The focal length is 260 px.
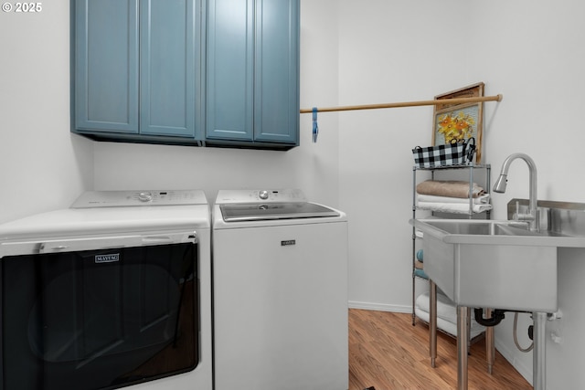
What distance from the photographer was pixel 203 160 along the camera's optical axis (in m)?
1.98

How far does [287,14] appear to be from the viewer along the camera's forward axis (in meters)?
1.81

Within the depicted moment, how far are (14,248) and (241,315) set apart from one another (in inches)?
36.0

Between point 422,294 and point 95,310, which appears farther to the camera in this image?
point 422,294

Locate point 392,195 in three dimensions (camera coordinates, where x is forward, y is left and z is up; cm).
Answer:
(228, -89, 0)

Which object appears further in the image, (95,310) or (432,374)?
(432,374)

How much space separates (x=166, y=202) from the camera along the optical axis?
1.68m

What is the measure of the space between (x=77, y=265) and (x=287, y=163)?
1.52 metres

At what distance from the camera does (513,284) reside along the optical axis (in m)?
1.02

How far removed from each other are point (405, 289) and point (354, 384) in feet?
3.53

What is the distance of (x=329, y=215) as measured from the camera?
4.58 ft

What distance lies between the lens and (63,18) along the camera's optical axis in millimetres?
1432

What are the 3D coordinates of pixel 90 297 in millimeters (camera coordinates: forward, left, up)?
(1046, 818, -416)

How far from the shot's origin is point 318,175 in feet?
7.55

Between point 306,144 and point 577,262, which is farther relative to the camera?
point 306,144

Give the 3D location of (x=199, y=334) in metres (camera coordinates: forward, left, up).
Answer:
(1.19, 0.43, -0.65)

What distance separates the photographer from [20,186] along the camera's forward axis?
1.17 m

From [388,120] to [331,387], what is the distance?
2.01 metres

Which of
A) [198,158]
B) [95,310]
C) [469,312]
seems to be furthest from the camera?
[198,158]

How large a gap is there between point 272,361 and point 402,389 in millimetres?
750

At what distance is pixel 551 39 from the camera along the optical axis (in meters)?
1.32

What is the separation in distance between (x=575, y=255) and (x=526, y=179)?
0.46m

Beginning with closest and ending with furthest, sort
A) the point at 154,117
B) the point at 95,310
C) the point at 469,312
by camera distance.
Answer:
the point at 95,310
the point at 469,312
the point at 154,117
